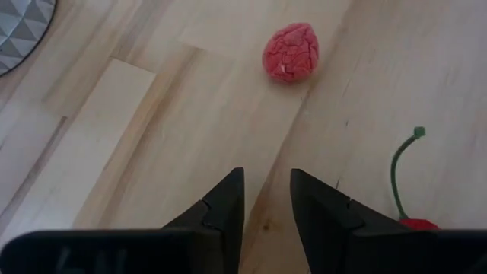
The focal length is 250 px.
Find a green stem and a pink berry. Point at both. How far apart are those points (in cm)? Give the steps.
Green stem: at (394, 177), depth: about 11.2 cm
Pink berry: at (290, 52), depth: about 12.1 cm
Offset in the image plane: about 7.6 cm
Depth offset = 12.1 - 11.2 = 0.9 cm
Distance = sqrt(offset in the image plane^2 + depth offset^2) = sqrt(7.6^2 + 0.9^2) = 7.7 cm
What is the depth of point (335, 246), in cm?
6.3
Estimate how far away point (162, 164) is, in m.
0.143
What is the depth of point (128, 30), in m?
0.178
